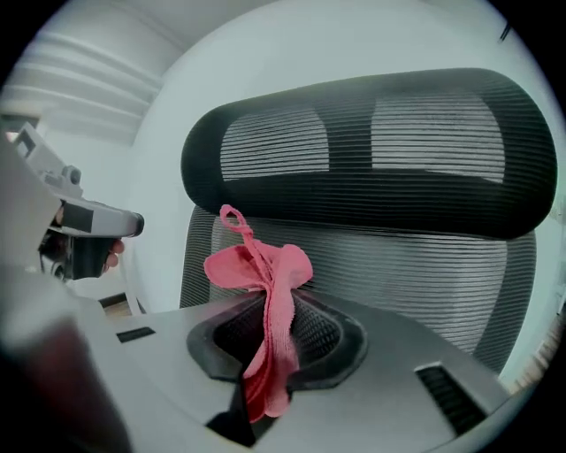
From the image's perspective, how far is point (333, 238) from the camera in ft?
0.404

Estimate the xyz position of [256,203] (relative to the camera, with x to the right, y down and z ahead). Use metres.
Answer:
(-0.027, -0.022, 0.140)

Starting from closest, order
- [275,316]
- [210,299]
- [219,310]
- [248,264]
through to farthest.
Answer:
[219,310], [275,316], [248,264], [210,299]

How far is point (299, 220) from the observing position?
0.449ft

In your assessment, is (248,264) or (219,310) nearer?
(219,310)

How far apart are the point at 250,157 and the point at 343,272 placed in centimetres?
14.2

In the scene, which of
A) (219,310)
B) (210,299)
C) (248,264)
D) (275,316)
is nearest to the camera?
(219,310)

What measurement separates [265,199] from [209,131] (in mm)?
106

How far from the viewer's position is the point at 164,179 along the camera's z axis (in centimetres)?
35.2

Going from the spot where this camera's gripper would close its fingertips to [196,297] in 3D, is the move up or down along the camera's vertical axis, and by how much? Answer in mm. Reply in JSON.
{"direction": "down", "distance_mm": 74}

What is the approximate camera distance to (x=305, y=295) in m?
0.085

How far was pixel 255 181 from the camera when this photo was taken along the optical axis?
12.8 centimetres

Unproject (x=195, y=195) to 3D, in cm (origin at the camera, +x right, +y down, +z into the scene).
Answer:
(-10.9, -3.5, 14.7)

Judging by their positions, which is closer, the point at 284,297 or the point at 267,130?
the point at 284,297

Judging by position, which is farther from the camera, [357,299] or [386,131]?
[357,299]

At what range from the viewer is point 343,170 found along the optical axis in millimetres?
94

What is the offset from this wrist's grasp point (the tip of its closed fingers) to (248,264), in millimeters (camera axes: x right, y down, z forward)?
(-22, -19, 2)

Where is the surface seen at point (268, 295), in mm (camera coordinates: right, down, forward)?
(-10, 52, 90)

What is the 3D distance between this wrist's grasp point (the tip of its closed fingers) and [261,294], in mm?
18

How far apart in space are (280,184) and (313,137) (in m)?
0.050

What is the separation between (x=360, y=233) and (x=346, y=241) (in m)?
0.015

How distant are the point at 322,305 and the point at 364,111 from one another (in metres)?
0.145

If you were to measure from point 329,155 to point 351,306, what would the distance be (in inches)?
4.22

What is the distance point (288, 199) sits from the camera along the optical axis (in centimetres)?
12.2

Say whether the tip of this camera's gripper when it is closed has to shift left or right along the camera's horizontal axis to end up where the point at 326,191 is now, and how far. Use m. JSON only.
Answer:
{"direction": "right", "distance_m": 0.043}

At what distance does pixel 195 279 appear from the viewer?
0.658 ft

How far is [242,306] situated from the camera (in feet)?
0.237
